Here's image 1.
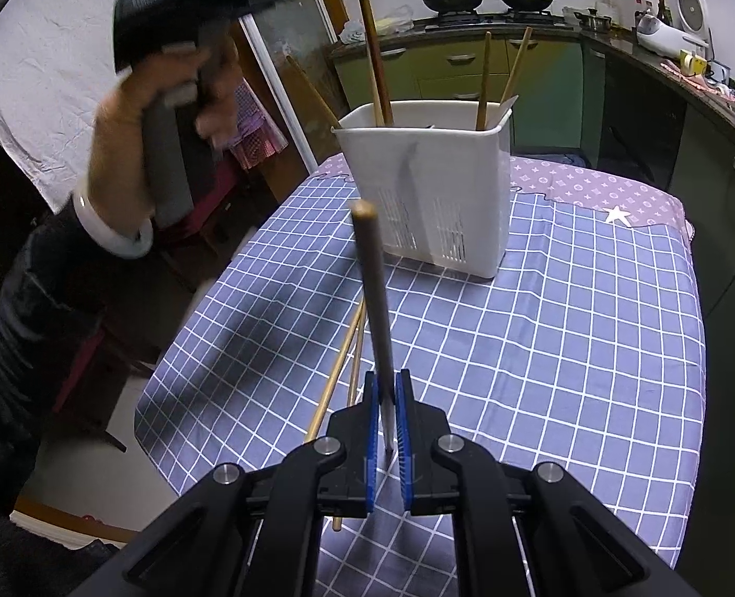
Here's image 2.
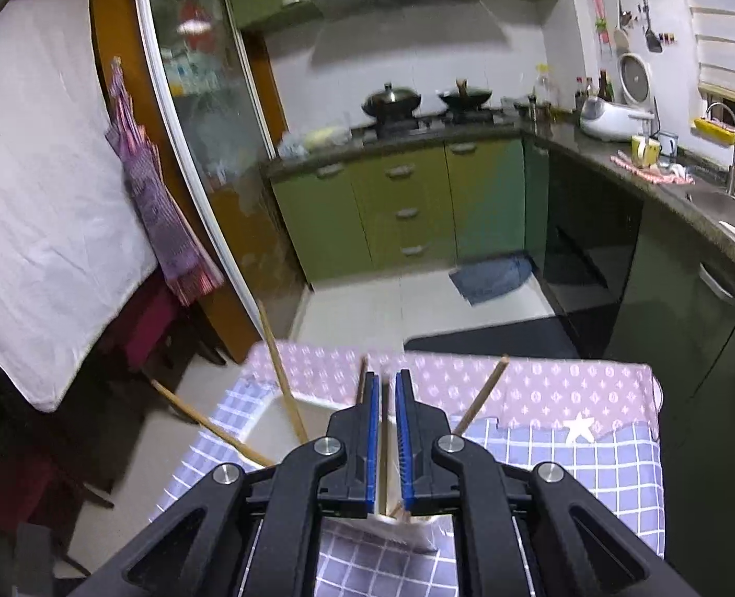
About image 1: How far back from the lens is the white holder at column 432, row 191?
~9.8 inches
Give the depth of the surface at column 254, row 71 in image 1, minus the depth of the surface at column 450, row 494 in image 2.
35.2 inches
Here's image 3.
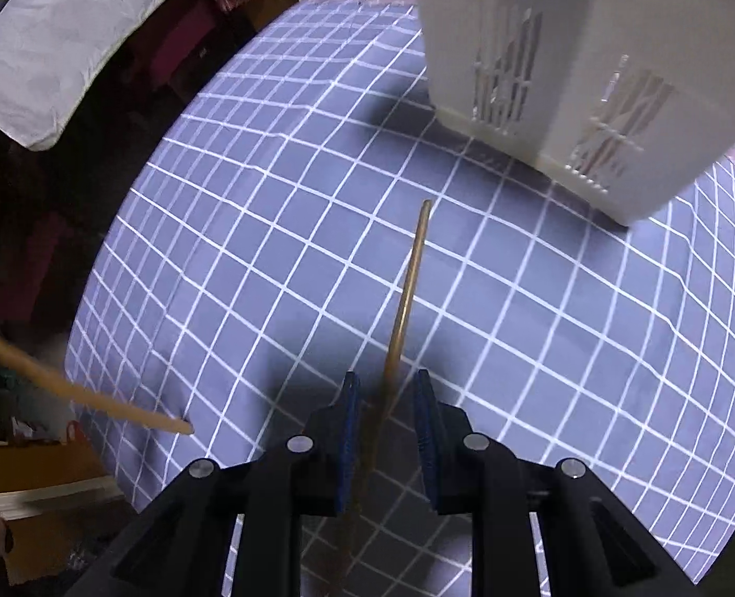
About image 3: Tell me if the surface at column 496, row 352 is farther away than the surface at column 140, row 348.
no
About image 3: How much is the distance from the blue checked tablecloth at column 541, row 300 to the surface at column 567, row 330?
~0.8 inches
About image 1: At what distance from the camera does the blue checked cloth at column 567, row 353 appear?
~9.1 inches
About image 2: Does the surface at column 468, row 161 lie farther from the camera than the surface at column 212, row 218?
yes
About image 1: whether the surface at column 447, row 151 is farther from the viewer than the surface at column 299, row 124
no
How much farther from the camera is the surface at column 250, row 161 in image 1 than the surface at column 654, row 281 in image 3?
45.9 inches
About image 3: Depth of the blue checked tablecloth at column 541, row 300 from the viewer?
~5.4 inches
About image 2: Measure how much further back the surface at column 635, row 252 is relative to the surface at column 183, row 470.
~12.0 inches
